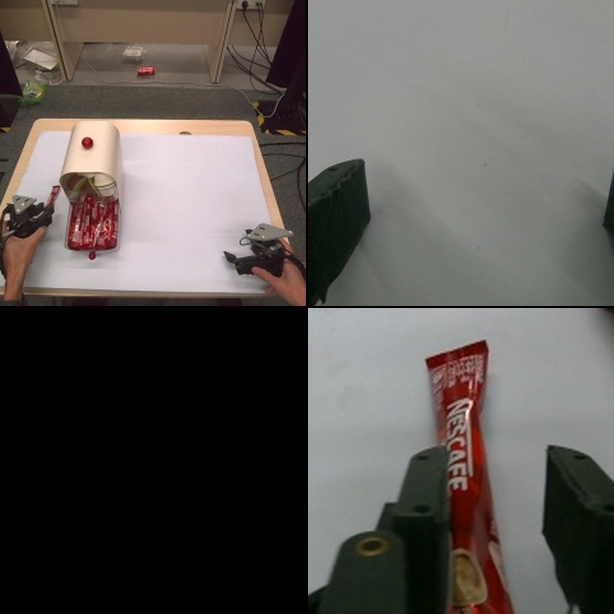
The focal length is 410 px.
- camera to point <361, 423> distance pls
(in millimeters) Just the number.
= 154
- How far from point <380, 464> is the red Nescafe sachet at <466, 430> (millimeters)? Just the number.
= 35
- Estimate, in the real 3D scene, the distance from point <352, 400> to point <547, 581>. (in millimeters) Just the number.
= 99
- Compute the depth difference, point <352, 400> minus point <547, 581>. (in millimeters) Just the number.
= 40
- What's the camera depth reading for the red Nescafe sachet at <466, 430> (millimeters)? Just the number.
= 129
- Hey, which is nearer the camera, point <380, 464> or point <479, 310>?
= point <380, 464>
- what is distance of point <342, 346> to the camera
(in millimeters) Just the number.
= 179
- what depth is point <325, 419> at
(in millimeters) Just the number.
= 154
